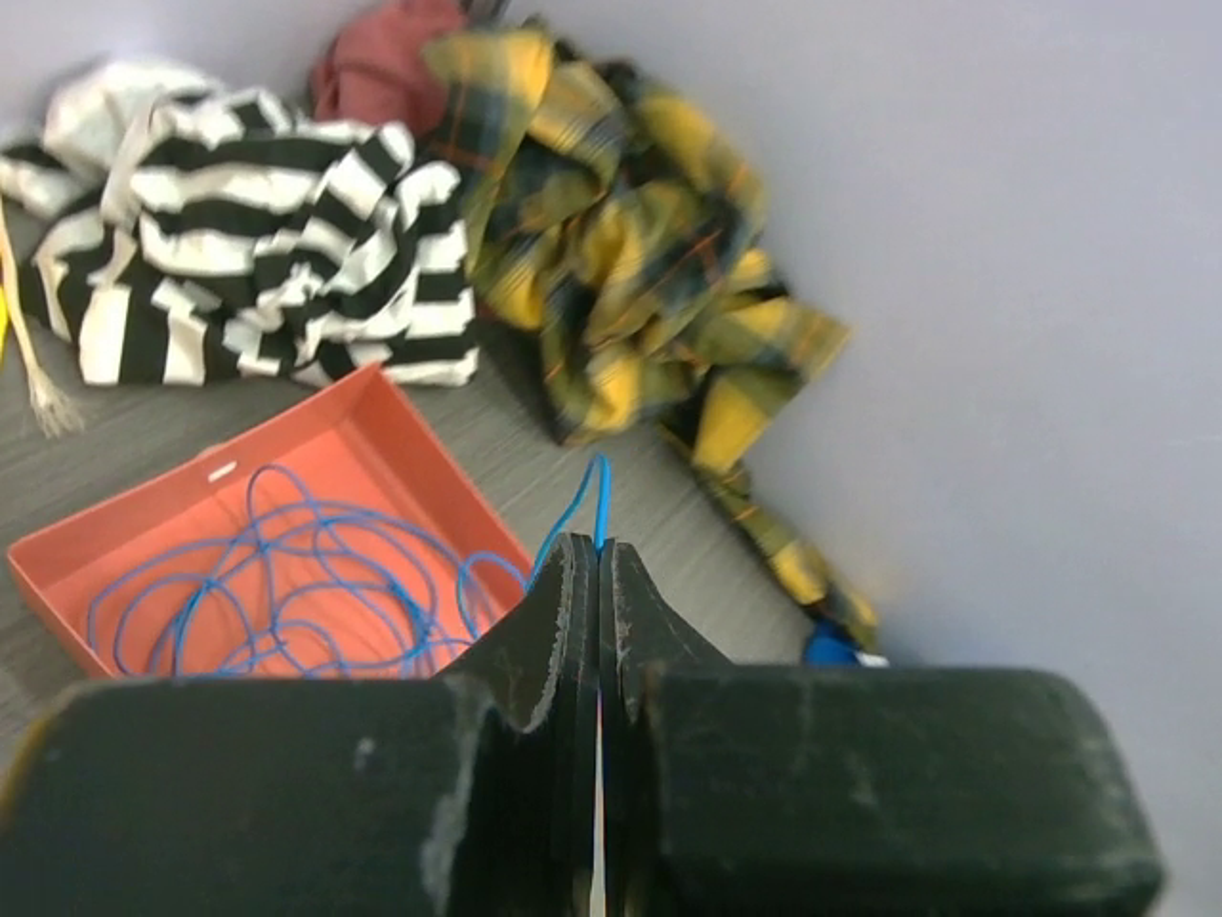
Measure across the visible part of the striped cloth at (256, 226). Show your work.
True span ≈ 20.7 cm
Opposite edges: (52, 226), (463, 226)
Span in pixels = 463 − 52 = 411 px
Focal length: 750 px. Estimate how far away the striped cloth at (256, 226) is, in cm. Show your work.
Distance = focal length × true span ÷ span in pixels = 750 × 20.7 ÷ 411 = 37.8 cm
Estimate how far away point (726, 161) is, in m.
0.43
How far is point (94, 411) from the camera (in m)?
0.37
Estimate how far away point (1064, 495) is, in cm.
49.0
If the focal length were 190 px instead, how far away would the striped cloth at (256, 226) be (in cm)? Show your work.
Distance = focal length × true span ÷ span in pixels = 190 × 20.7 ÷ 411 = 9.6 cm
